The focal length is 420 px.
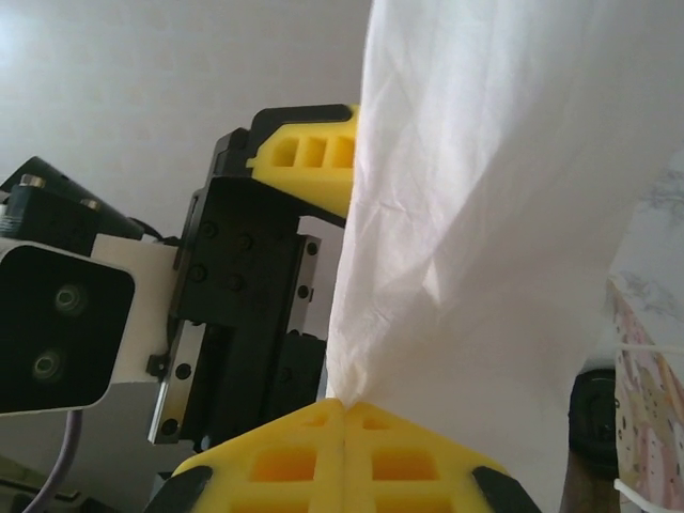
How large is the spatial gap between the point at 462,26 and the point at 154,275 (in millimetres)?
120

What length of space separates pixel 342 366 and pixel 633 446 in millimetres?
247

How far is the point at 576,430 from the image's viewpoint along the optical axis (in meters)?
0.371

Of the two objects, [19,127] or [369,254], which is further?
[19,127]

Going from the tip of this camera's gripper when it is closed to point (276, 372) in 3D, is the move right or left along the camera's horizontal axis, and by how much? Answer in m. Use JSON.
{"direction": "left", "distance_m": 0.026}

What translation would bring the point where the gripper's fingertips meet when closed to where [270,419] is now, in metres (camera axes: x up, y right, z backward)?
(-0.027, -0.028, -0.070)

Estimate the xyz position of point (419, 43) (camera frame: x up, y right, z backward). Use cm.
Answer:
(4.2, 1.5, -8.2)

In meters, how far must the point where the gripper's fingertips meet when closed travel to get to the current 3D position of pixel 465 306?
0.037

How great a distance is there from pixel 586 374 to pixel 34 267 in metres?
0.440

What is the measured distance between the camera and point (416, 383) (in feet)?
0.308

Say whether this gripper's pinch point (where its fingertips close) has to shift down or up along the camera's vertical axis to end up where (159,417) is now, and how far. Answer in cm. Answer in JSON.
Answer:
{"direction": "down", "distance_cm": 1.9}

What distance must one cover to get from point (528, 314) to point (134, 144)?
66.8 centimetres

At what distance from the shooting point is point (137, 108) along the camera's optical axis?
615 mm

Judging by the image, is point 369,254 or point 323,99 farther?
point 323,99

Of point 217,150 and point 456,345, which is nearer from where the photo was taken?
point 456,345

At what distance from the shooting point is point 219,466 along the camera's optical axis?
0.064 metres

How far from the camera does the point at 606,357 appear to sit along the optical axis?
38.8 cm

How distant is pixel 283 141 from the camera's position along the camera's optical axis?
13.8cm

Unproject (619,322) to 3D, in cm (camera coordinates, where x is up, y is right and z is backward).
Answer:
(-4.1, 18.1, -27.4)

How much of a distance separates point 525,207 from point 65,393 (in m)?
0.128

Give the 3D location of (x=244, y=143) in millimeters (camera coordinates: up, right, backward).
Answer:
(41, -35, -150)

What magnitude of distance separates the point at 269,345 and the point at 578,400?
345mm

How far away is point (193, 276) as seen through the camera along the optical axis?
14.6cm

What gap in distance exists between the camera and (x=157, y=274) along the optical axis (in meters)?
0.146

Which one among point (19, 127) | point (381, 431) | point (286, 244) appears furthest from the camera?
point (19, 127)

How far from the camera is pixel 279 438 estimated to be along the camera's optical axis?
0.239 ft

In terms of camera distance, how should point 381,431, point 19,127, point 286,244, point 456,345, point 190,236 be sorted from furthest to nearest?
point 19,127, point 286,244, point 190,236, point 456,345, point 381,431
